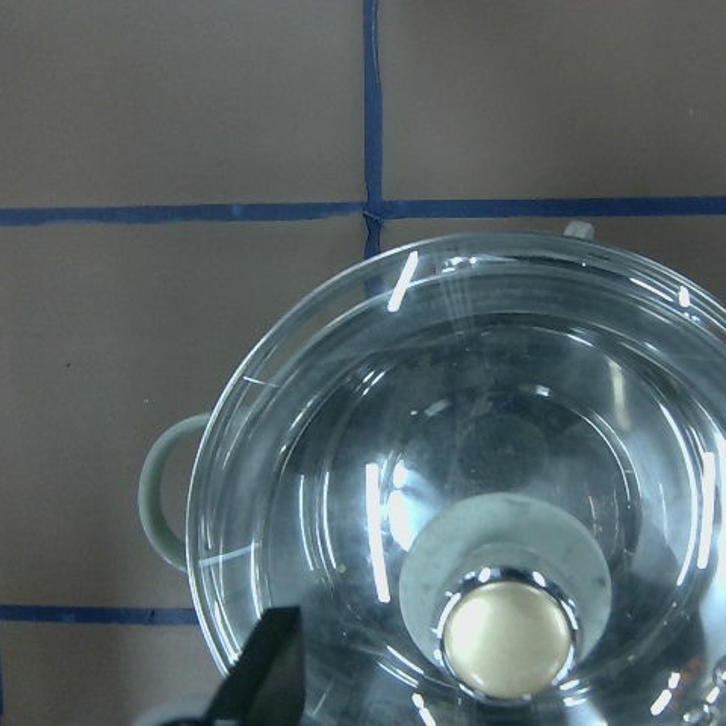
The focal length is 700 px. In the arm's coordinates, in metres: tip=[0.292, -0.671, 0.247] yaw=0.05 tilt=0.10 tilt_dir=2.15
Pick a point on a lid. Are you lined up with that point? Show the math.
Lid: at (468, 551)
Spot straight below the gripper: (510, 561)
Offset right in the picture ≈ -0.013 m
Offset up in the picture ≈ 0.000 m
Picture right, in the arm's axes = (cos(yaw), sin(yaw)) = (cos(0.05), sin(0.05)) = (0.999, 0.050)
Picture up, in the arm's axes = (-sin(yaw), cos(yaw)) = (-0.050, 0.999)
Move = offset right · picture right + offset up · picture up = -0.013 · (0.999, 0.050) + 0.000 · (-0.050, 0.999) = (-0.013, -0.001) m
Target = tip + move = (0.292, -0.671) + (-0.013, -0.001) = (0.279, -0.672) m
Distance to move = √((-0.013)² + (-0.001)²) = 0.013 m
Lined up (within 0.02 m)? 0.013 < 0.02, so yes
